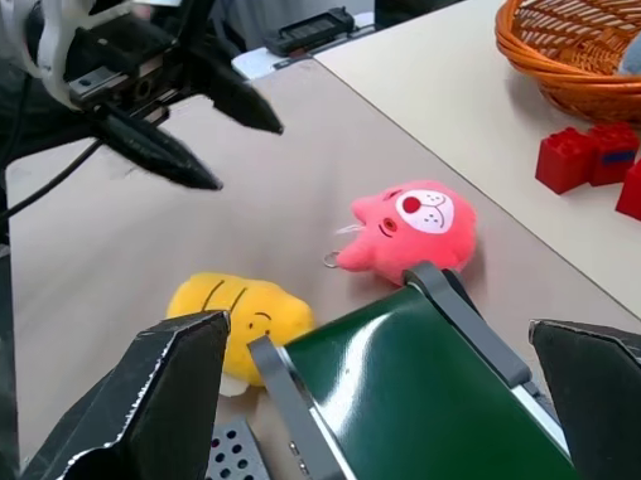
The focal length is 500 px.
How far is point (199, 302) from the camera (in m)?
0.310
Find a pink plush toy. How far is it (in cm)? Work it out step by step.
Position in the image: (418, 222)
Edges: (344, 248), (475, 215)
Apparent span = sqrt((475 - 344)^2 + (248 - 215)^2) = 135 px
Real span ≈ 9.3 cm
Depth = focal length * real span / apparent span = 500 * 9.3 / 135 = 34.4 cm
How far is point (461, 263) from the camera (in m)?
0.329
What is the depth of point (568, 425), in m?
0.092
